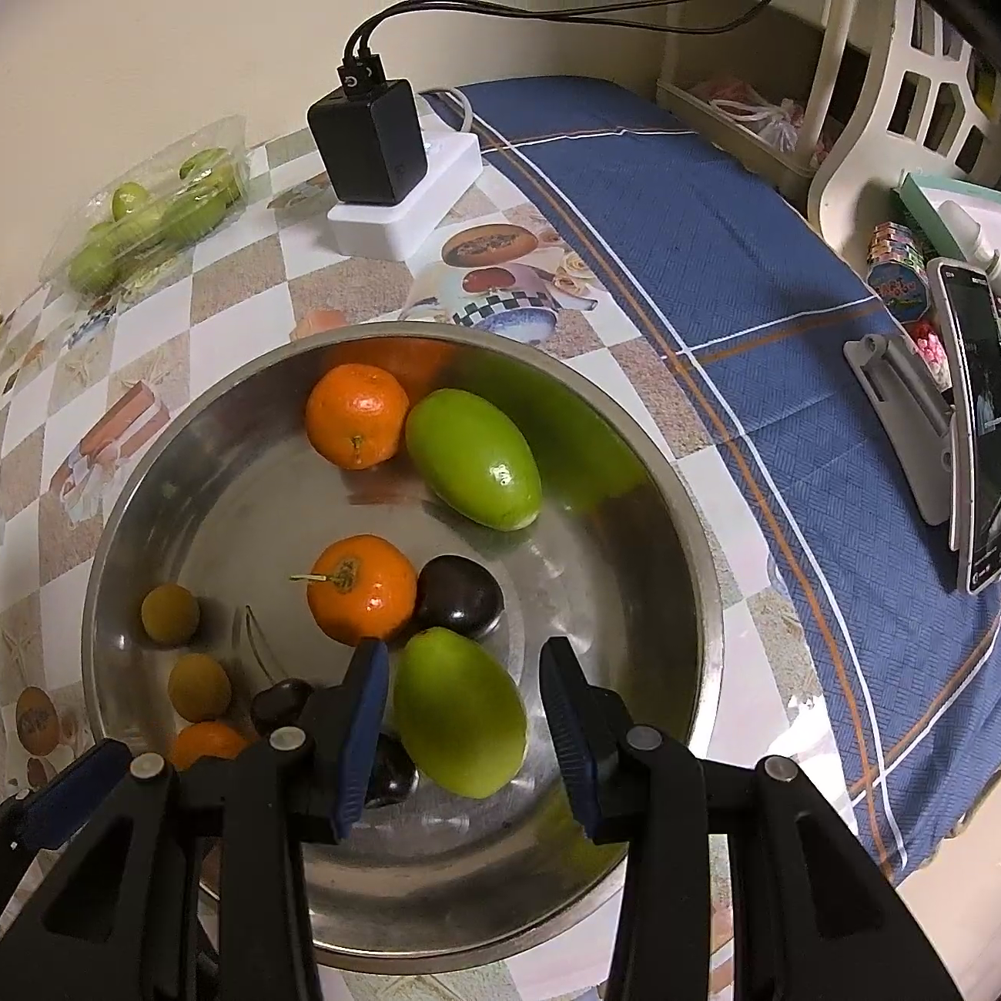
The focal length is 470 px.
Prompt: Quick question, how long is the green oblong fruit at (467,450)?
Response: 2.2 inches

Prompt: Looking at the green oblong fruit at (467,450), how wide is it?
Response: 1.4 inches

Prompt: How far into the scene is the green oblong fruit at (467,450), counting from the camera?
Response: 5.9 inches

